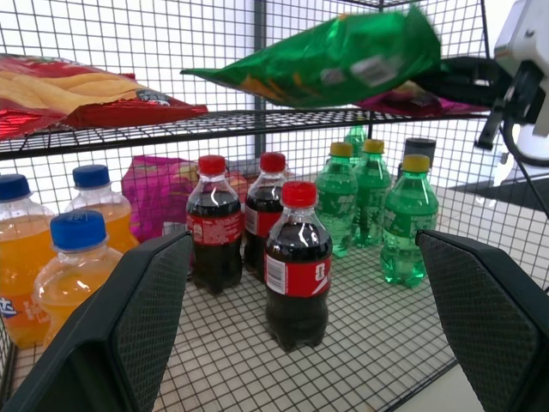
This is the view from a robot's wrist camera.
Input: Quick sanity check: the spot at <348, 330> more than 14 cm out from the camera?
Output: yep
Input: Please tell me the depth of the spot at <148, 190> as seen from the camera. No need to be exact.
Output: 47 cm
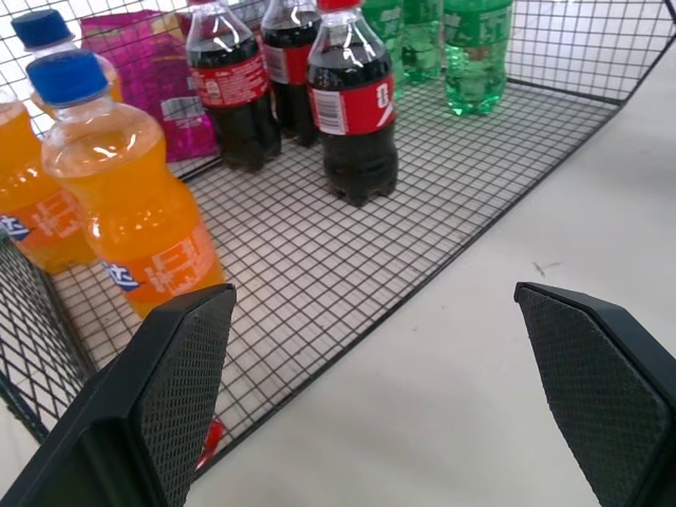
Input: Quick sanity check: the spot at <1, 187> more than 60 cm out from the camera?
Output: nope
Input: Please tell me the depth of the spot at <206, 485> as seen from the camera. No need to be exact.
Output: 19 cm
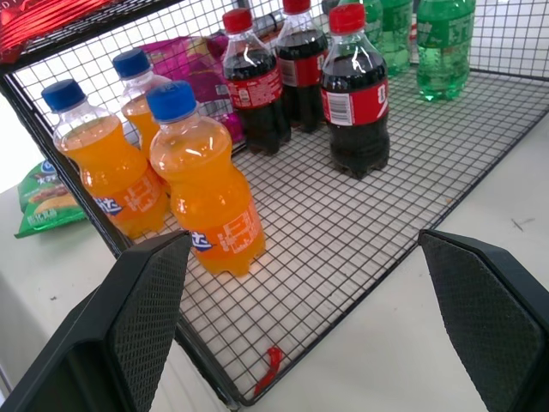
Input: Quick sanity check: the spot at <401, 213> more than 50 cm out from the camera?
Output: nope
Input: Please tell me the depth of the spot at <336, 141> as seen from the camera. No need to be exact.
Output: 32 cm
